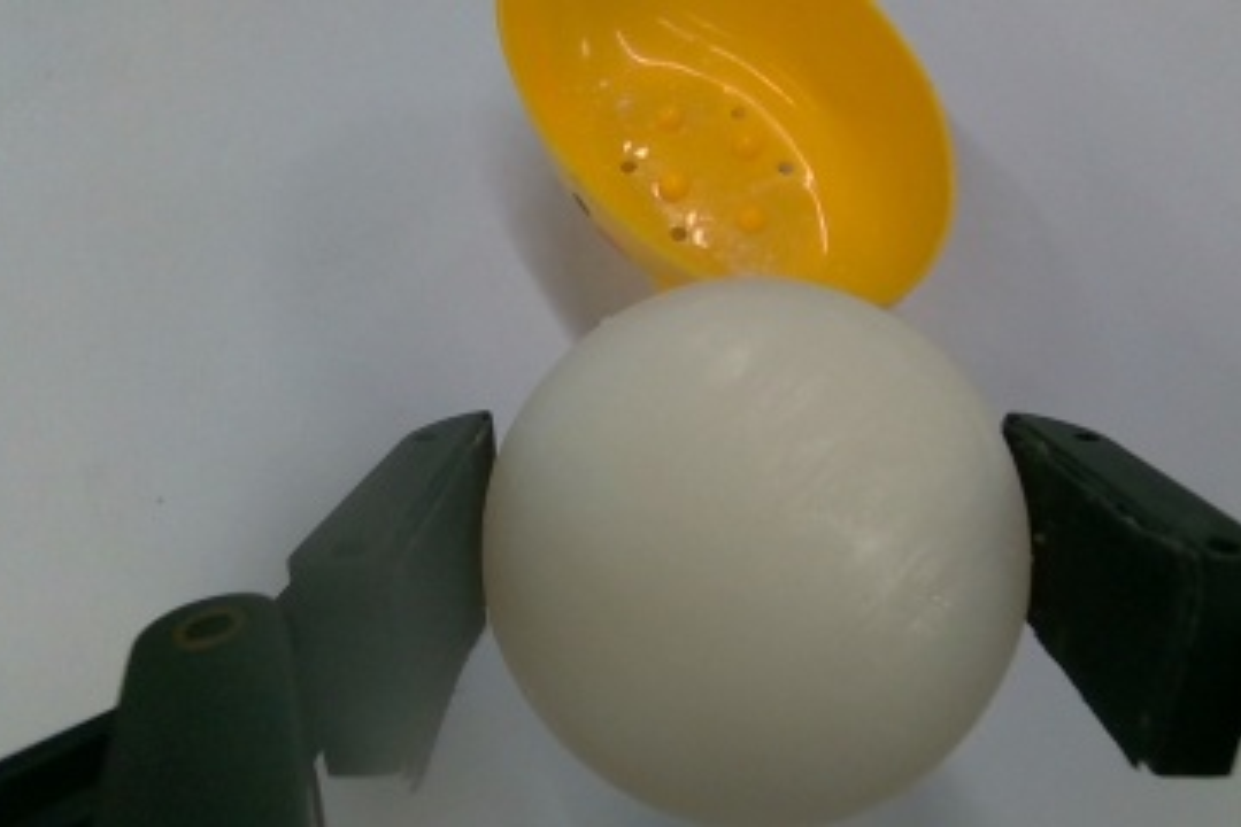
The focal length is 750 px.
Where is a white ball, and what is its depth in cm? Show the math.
Position in the image: (756, 518)
Endpoints: (564, 359), (952, 746)
Span in pixels = sqrt((952 - 564)^2 + (746 - 359)^2) = 548 px
Real span ≈ 5.9 cm
Depth = focal length * real span / span in pixels = 750 * 5.9 / 548 = 8.1 cm
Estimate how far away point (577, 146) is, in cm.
17.1
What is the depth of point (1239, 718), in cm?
6.8
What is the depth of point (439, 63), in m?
0.233
